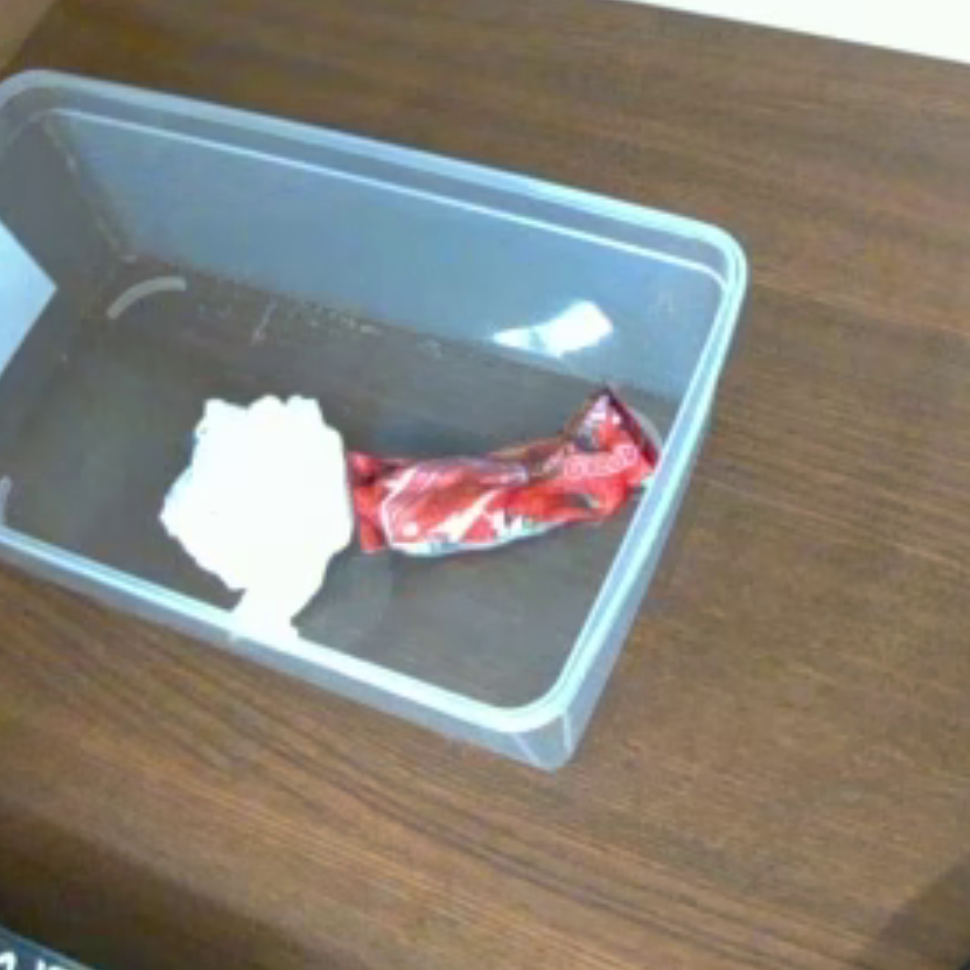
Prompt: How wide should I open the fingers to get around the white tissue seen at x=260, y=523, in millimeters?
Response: About 73 millimeters.

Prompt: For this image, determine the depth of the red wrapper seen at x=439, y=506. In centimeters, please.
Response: Close to 43.4 centimeters.

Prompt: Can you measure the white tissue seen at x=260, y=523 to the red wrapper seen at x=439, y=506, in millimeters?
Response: Roughly 71 millimeters in a straight line.

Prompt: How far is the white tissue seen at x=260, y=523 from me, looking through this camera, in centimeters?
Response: 44.4 centimeters, roughly.

